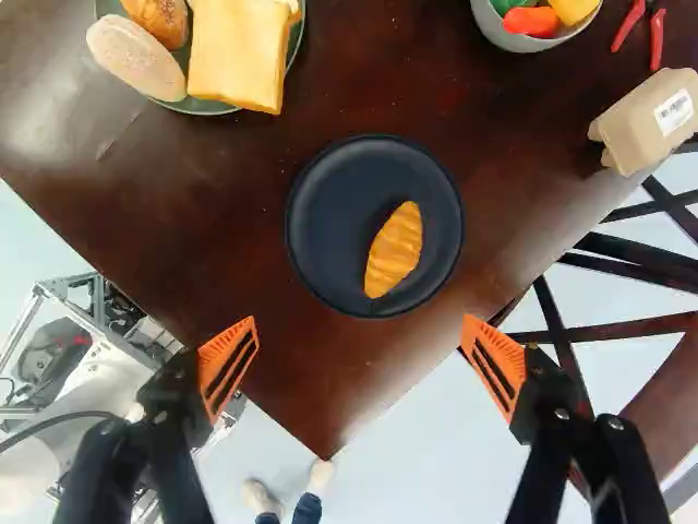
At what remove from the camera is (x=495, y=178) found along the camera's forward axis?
1.262ft

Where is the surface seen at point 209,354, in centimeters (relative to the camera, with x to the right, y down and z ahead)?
(-7.9, 4.4, 13.7)

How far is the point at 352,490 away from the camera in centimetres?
131.8

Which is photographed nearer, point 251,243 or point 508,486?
point 251,243

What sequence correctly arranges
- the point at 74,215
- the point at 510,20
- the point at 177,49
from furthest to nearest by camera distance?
the point at 74,215 → the point at 177,49 → the point at 510,20

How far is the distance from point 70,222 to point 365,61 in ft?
1.538

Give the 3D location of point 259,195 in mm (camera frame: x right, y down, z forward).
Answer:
(-142, -107, 368)

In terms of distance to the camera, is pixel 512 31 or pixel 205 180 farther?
pixel 205 180

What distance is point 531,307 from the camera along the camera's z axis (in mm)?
1194

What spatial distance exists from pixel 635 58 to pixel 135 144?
734 mm

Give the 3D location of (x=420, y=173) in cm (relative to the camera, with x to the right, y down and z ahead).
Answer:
(8.7, -13.9, 36.8)

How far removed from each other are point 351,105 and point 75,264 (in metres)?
1.404

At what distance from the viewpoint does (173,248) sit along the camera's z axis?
1.219 feet

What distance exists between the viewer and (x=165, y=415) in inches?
4.01

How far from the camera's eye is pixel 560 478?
0.272ft

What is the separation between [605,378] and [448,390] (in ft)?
2.765

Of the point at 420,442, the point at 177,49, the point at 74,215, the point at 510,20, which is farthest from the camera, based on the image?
the point at 420,442

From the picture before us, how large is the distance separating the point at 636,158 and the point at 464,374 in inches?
44.05

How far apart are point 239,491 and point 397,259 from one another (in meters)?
1.635

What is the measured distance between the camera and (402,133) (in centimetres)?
36.6

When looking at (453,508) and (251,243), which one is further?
(453,508)

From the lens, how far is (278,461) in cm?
128.4

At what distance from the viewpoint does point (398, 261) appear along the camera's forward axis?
0.353m
